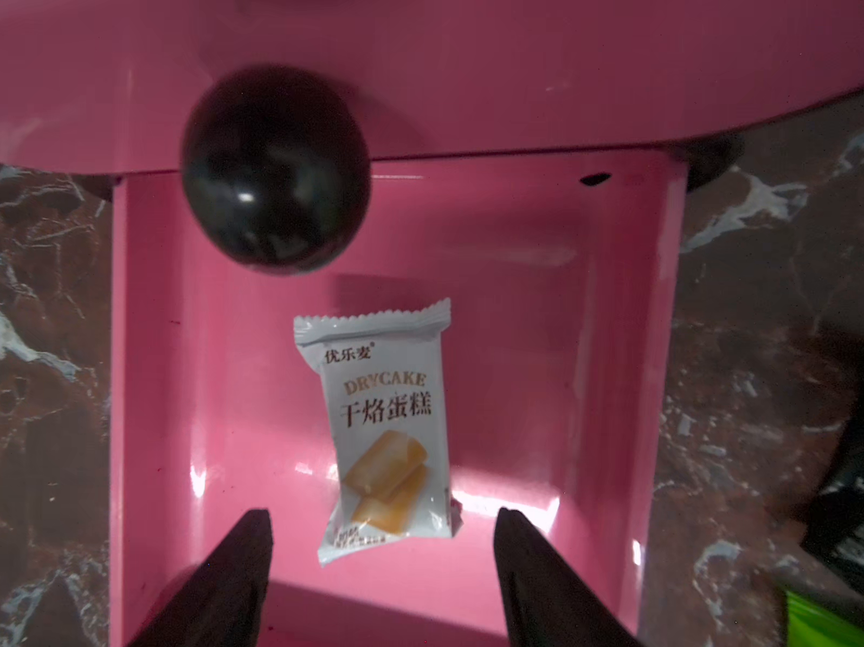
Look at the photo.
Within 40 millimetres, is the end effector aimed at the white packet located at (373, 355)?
Yes

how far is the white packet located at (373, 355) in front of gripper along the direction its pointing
39 millimetres

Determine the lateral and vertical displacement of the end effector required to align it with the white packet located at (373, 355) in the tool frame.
Left 3 millimetres and up 25 millimetres

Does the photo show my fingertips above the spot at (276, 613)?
Yes

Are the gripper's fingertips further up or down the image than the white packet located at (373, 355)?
Down

